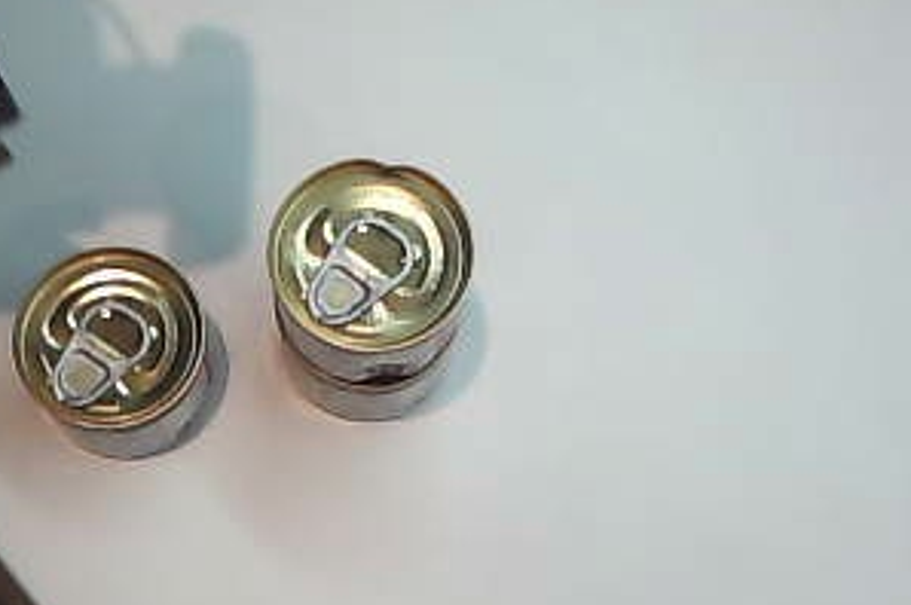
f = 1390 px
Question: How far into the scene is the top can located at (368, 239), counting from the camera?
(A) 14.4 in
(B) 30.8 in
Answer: A

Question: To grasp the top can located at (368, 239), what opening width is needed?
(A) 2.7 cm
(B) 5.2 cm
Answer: B

